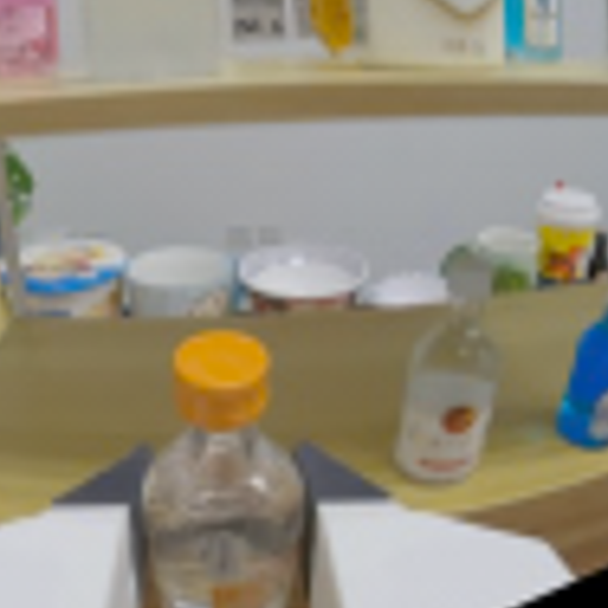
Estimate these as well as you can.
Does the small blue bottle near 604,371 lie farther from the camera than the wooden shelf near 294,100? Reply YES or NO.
YES
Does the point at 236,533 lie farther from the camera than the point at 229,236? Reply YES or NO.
NO
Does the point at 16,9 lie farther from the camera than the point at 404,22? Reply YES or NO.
YES
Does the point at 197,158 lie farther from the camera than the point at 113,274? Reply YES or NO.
YES
